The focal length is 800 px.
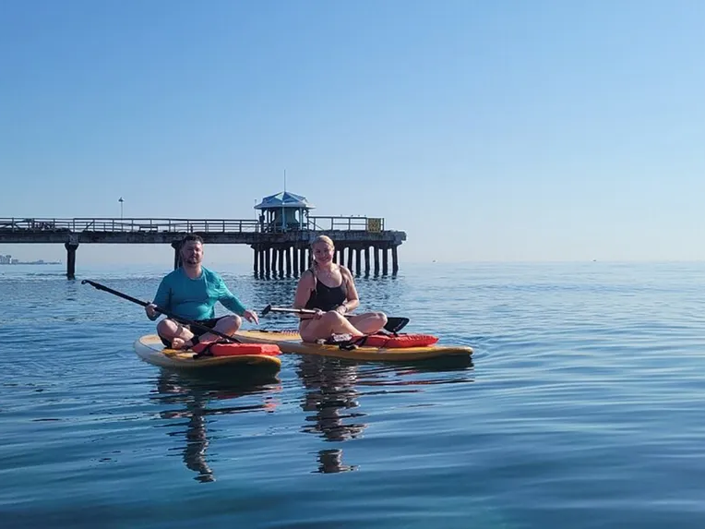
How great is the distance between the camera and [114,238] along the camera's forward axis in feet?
141

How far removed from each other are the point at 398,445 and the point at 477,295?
24.8 m

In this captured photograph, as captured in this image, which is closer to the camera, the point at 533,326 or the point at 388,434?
the point at 388,434

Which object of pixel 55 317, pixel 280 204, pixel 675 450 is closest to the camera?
pixel 675 450

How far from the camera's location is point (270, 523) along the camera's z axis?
367cm

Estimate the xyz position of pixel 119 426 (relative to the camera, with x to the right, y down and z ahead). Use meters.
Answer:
(-1.75, 1.22, 5.89)

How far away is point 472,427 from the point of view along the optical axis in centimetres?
580

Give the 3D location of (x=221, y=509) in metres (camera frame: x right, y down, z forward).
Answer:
(-0.64, 1.20, 3.87)

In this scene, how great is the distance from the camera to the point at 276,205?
46108mm

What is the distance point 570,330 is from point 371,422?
30.8ft

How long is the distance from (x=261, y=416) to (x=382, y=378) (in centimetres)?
234

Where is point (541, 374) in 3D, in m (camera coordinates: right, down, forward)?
(2.05, 1.20, 8.81)

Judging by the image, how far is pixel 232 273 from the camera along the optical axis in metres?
68.8

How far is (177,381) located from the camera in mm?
8109

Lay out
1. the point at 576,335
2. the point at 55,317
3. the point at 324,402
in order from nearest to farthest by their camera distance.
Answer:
the point at 324,402
the point at 576,335
the point at 55,317

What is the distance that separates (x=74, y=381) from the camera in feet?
27.2

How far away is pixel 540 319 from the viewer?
17260 millimetres

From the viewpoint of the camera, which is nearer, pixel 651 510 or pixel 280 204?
pixel 651 510

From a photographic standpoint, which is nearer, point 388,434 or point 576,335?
point 388,434

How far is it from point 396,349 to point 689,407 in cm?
378

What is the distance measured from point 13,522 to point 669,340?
11.0 metres

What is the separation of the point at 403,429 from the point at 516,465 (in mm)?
1191

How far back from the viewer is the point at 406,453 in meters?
5.00
